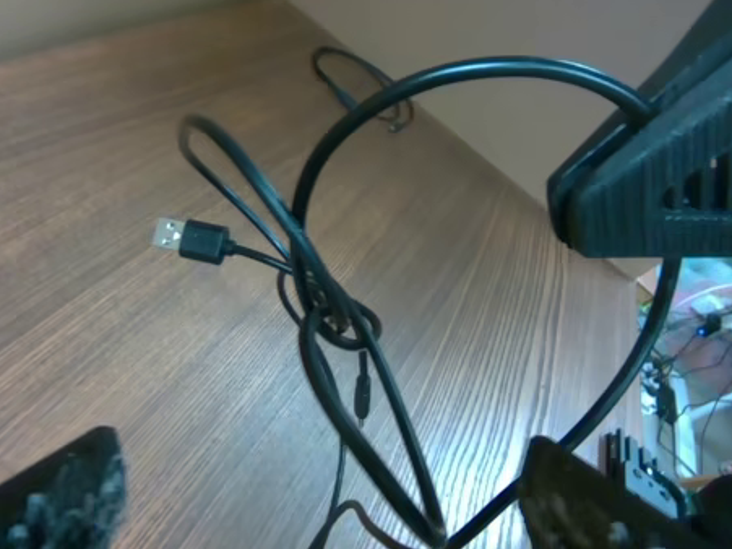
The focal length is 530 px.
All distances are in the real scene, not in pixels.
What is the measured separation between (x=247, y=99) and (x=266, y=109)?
26 mm

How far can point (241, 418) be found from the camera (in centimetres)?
38.9

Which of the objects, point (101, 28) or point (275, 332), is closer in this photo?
point (275, 332)

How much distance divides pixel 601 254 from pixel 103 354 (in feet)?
1.141

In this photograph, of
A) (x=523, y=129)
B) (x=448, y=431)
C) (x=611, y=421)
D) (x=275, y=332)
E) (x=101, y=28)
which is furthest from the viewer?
(x=523, y=129)

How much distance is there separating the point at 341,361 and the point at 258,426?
0.107 meters

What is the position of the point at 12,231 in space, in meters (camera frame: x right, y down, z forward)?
(-0.266, -0.032, 0.375)

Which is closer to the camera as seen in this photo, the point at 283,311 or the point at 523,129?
the point at 283,311

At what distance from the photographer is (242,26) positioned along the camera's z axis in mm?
748

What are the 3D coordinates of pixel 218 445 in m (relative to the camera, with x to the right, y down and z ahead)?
(-0.105, 0.121, 0.367)

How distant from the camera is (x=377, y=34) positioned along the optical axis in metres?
0.871

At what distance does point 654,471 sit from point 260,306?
46.1cm

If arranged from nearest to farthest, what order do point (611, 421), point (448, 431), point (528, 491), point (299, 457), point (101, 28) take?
point (528, 491), point (299, 457), point (448, 431), point (101, 28), point (611, 421)

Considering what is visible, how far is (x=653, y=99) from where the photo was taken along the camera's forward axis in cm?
10.1

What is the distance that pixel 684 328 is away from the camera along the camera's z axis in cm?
263.6

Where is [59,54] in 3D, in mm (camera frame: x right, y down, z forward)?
(-314, -225, 512)

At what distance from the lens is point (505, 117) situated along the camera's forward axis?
0.870 metres

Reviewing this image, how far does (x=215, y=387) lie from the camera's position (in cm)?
39.2

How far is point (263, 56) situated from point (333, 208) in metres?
0.283

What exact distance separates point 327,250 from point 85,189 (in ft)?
0.780

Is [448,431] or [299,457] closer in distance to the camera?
[299,457]

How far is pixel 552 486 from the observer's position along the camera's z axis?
8.4cm

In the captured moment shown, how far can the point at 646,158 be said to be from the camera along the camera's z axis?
0.099 metres
